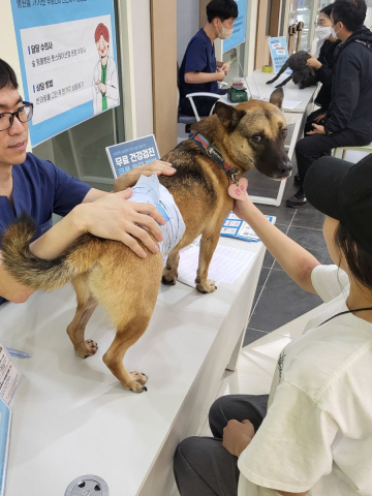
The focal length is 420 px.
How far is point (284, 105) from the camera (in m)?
3.988
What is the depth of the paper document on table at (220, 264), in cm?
173.3
